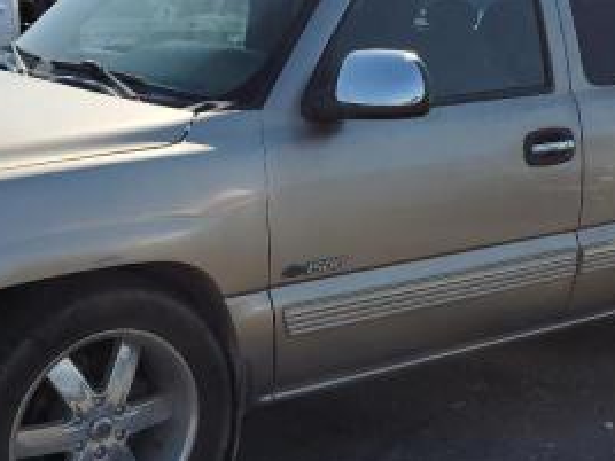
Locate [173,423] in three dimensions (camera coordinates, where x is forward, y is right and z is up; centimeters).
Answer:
(348, -39, -56)

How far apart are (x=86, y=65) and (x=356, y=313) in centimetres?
118

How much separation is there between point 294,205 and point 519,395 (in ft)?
5.90

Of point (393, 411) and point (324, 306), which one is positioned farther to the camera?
point (393, 411)

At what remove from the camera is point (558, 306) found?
4.32 m

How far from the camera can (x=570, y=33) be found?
4.21 m

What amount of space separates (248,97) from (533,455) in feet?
5.68

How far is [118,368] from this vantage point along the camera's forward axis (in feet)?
11.0

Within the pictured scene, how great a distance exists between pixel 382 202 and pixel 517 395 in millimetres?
1538

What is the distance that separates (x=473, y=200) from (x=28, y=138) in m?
1.45

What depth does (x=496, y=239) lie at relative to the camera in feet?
13.2

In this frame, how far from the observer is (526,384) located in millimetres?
5016

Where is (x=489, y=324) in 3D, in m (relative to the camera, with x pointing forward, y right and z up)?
(4.13, 0.62, -0.32)

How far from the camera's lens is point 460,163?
3858 mm

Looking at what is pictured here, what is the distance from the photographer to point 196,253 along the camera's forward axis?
132 inches

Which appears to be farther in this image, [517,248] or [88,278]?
[517,248]

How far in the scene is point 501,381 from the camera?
5.03m

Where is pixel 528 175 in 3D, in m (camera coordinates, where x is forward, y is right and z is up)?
(4.04, 0.73, 0.18)

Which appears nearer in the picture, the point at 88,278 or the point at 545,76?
the point at 88,278

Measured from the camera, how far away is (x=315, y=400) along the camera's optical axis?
4.77 m

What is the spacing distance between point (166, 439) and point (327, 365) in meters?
0.57
